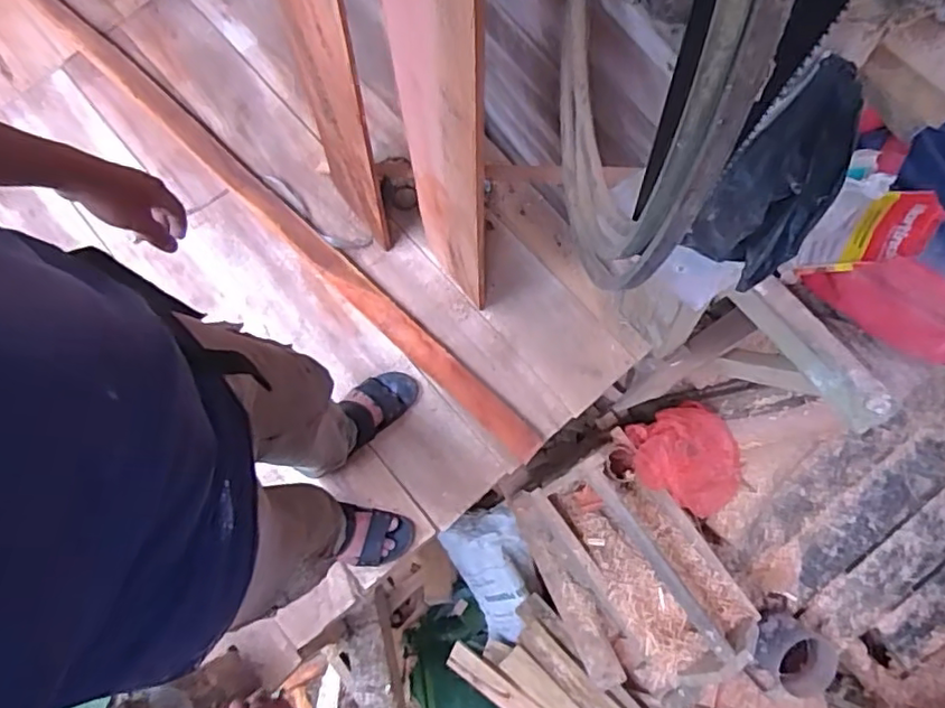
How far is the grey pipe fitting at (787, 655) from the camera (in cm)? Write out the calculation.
Edges: (756, 644), (837, 669)
True size ≈ 19.2 cm
Size in the image = sqrt((837 - 756)^2 + (669 - 644)^2) = 85 px
Focal length ≈ 670 px
Distance from the camera = focal length * true size / size in the image = 670 * 19.2 / 85 = 151.3 cm
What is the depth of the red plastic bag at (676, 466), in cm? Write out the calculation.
Edges: (664, 409), (712, 515)
True size ≈ 25.1 cm
Size in the image = sqrt((712 - 664)^2 + (515 - 409)^2) = 116 px
Distance from the camera = focal length * true size / size in the image = 670 * 25.1 / 116 = 145.0 cm
